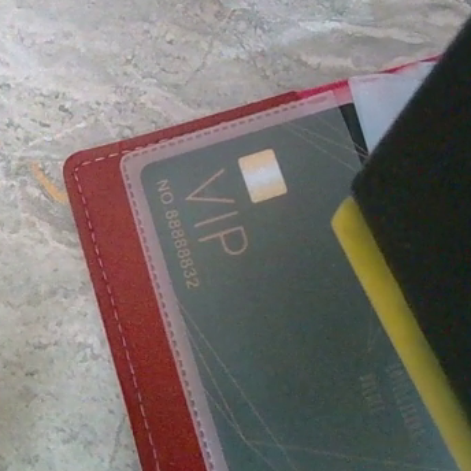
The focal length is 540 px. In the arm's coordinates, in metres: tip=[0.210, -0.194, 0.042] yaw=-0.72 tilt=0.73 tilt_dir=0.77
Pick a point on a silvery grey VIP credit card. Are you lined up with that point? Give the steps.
Silvery grey VIP credit card: pixel (282, 321)
Spot straight below the gripper: (248, 376)
Offset right in the picture: about 0.007 m
Offset up in the picture: about 0.012 m
Picture right, in the arm's axes = (cos(yaw), sin(yaw)) = (cos(-0.72), sin(-0.72)) = (0.752, -0.659)
Picture up, in the arm's axes = (-sin(yaw), cos(yaw)) = (0.659, 0.752)
Move = offset right * picture right + offset up * picture up = 0.007 * (0.752, -0.659) + 0.012 * (0.659, 0.752) = (0.013, 0.004) m
New position = tip + move = (0.210, -0.194) + (0.013, 0.004) = (0.223, -0.190) m
Distance to move = sqrt(0.013^2 + 0.004^2) = 0.014 m
Lined up (within 0.02 m)? 0.014 < 0.02, so yes
